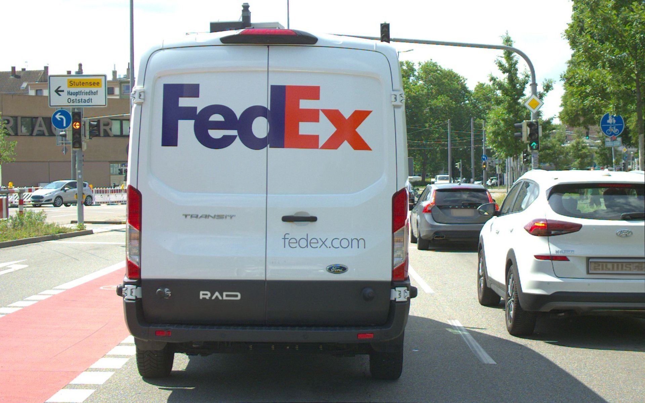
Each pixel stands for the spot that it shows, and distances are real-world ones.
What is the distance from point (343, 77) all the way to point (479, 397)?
2476mm

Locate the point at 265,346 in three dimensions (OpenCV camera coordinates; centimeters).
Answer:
(-36, 96, 745)

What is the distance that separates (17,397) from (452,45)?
1041 inches

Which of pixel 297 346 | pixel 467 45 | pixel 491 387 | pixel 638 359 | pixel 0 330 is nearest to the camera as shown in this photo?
pixel 297 346

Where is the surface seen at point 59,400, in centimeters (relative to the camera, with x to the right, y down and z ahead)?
(-179, 138, 790)

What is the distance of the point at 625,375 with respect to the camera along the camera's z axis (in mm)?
9205

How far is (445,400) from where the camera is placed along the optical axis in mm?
8031

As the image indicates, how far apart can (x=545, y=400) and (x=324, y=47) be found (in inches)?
114

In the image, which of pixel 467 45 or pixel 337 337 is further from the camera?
pixel 467 45

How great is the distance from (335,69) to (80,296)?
7915 millimetres

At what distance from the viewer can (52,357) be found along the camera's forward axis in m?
9.80

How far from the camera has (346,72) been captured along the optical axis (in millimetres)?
7661

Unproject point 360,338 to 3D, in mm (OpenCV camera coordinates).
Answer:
(264, 910, 7507)

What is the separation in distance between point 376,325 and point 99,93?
1084 inches

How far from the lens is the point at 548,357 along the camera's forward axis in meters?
10.1

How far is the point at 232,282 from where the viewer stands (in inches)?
297

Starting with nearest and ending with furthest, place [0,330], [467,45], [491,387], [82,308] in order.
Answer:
1. [491,387]
2. [0,330]
3. [82,308]
4. [467,45]

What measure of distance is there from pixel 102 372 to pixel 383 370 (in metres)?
2.38

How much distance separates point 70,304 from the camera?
13.8 m

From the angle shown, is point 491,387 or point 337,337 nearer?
point 337,337

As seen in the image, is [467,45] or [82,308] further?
[467,45]

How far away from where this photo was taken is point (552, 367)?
9.57 m

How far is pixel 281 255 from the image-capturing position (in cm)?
755
